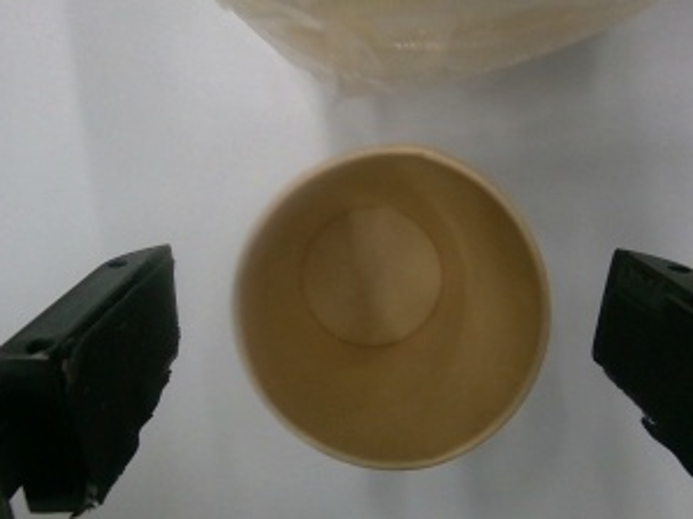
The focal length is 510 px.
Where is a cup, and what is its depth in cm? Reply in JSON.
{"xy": [392, 306], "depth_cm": 19.4}
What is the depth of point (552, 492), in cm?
19.9
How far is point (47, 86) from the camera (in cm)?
19.5
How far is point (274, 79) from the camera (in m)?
0.194
